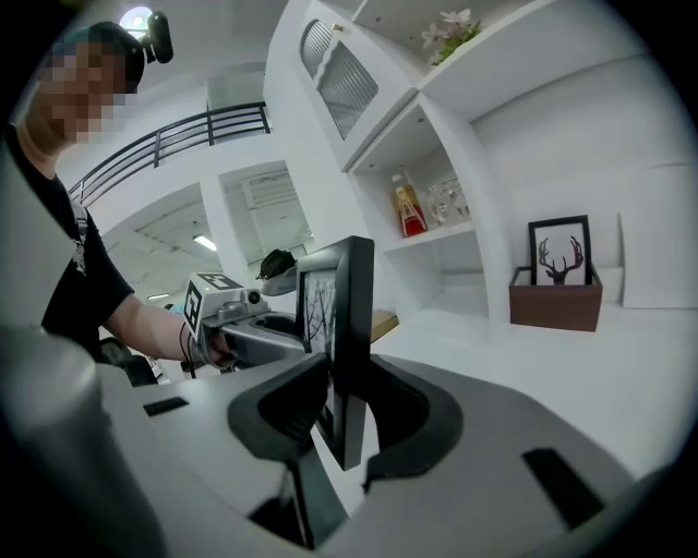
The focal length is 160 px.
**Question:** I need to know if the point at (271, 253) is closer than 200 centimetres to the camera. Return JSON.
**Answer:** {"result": true}

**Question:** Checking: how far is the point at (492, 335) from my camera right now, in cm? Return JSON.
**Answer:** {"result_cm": 25.0}

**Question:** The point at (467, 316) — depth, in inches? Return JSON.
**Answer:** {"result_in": 15.1}

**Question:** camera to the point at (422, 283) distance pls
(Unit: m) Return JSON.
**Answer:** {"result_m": 0.524}

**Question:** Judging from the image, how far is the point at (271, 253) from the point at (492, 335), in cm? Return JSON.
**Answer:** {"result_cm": 128.6}

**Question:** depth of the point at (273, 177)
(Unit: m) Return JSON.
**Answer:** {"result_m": 2.278}

